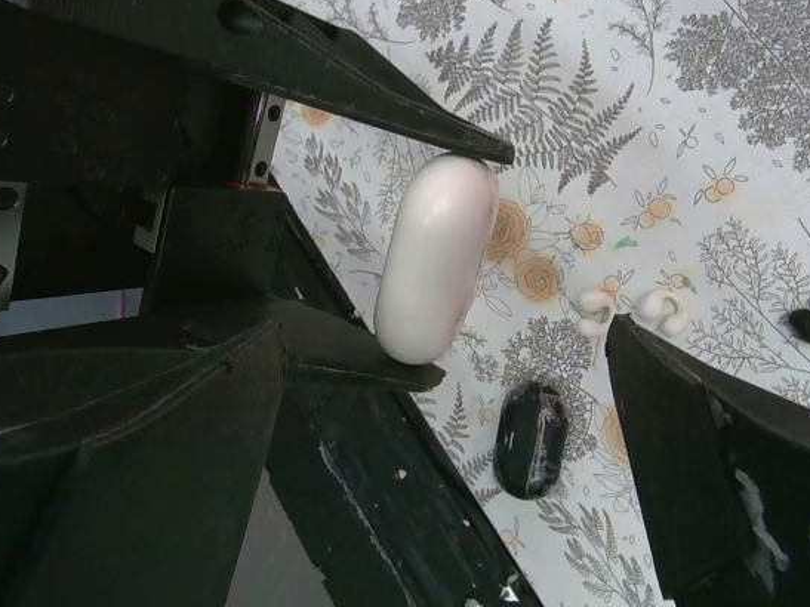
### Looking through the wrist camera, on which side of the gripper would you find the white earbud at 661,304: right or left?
Right.

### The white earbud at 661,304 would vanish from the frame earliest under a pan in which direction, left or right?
Left.

